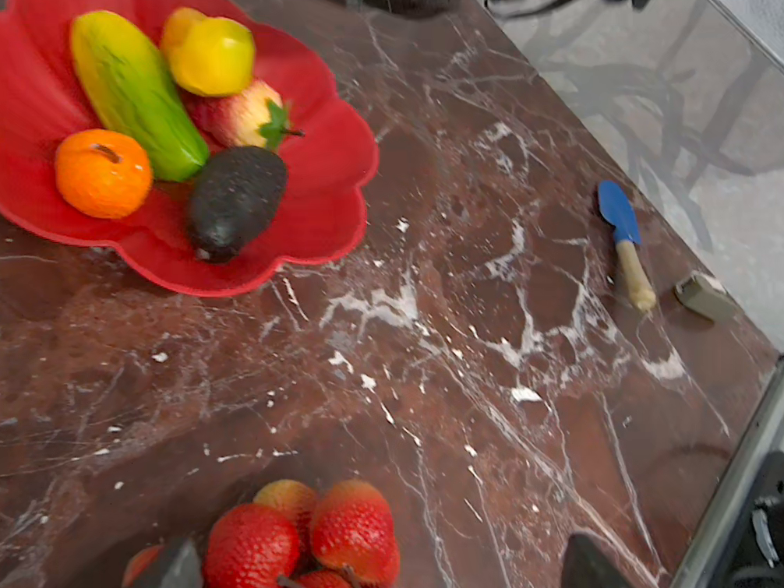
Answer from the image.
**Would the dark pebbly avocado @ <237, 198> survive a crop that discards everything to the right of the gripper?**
yes

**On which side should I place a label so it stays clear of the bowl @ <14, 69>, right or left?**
right

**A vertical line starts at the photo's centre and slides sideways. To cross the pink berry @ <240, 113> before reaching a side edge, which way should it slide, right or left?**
left

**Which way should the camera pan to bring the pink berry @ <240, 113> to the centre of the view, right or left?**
left

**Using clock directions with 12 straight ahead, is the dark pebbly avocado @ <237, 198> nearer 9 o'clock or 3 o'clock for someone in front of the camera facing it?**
3 o'clock

